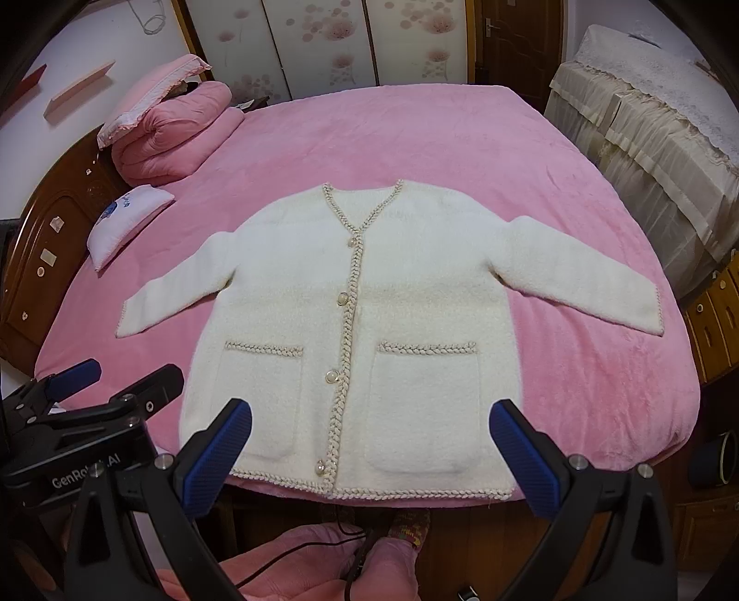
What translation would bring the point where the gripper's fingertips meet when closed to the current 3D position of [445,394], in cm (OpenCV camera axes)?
(9.8, 6.5, 22.5)

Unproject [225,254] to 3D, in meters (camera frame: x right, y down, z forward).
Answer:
(-0.306, -0.132, 0.532)

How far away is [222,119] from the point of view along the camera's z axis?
100.4 cm

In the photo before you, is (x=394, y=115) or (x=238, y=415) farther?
(x=394, y=115)

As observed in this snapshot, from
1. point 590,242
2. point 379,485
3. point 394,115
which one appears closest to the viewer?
point 379,485

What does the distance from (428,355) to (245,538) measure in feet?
3.167

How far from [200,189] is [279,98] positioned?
1.496 metres

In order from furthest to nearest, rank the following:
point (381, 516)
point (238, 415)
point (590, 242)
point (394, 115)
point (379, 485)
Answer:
point (394, 115)
point (381, 516)
point (590, 242)
point (379, 485)
point (238, 415)

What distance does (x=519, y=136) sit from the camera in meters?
0.687

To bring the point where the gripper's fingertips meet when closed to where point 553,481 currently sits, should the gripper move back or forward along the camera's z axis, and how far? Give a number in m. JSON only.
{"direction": "back", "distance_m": 0.066}

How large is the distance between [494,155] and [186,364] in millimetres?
877

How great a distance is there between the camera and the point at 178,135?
2.638ft

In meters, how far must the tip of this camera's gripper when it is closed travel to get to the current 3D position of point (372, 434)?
0.237

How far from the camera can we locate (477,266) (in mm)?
445

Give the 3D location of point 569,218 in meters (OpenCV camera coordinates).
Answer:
(0.430, -0.212, 0.473)

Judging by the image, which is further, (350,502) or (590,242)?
(590,242)

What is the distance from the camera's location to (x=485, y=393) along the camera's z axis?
0.345m

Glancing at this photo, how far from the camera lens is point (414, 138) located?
72.2 cm

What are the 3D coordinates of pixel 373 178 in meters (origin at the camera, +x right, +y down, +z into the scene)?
(0.008, -0.332, 0.622)

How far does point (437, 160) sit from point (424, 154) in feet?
0.155

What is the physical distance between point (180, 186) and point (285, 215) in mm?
706

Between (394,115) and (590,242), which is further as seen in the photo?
(394,115)

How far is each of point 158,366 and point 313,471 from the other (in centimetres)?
37.5

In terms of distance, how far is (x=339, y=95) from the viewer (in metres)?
1.108

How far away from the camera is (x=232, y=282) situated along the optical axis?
49.9 cm

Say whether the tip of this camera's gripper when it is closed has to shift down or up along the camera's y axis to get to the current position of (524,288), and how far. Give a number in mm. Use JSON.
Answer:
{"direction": "up", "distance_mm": 83}

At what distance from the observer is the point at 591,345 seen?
1.121 ft
